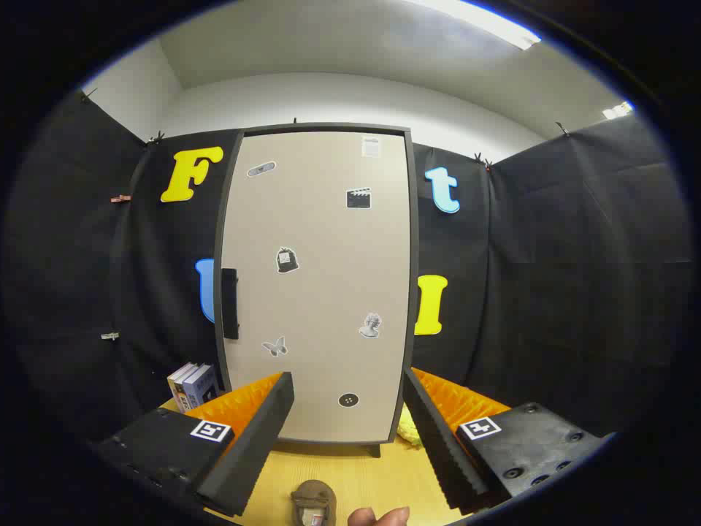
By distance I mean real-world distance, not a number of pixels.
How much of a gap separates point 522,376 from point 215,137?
68.48 inches

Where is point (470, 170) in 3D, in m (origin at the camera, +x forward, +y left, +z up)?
(0.999, -0.592, 0.530)

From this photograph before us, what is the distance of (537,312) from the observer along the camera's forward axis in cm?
71.9

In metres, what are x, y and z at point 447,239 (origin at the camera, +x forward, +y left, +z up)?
(0.956, -0.414, 0.115)

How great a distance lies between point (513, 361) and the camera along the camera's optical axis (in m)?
0.76

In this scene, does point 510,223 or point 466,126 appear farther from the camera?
point 466,126

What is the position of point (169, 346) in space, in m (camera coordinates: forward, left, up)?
(0.720, 0.746, -0.385)

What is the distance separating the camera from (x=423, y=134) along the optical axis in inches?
41.86

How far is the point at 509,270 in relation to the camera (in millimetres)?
904

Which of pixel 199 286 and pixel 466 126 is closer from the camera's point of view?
pixel 199 286

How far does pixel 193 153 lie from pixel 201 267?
0.57 m

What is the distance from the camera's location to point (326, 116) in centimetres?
99.8

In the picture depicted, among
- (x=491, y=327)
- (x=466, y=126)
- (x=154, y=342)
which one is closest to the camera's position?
(x=154, y=342)

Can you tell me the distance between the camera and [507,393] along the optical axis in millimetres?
716

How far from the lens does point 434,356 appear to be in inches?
36.31

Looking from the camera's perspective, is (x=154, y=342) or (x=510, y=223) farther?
(x=510, y=223)

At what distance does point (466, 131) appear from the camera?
1.11 metres

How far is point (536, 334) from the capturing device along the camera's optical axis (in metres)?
0.69

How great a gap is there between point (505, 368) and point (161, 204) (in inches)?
65.60

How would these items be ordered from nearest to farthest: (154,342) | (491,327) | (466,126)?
(154,342), (491,327), (466,126)

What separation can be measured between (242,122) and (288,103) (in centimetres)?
26.9

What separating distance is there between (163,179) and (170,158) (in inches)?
4.87

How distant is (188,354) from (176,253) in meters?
0.47
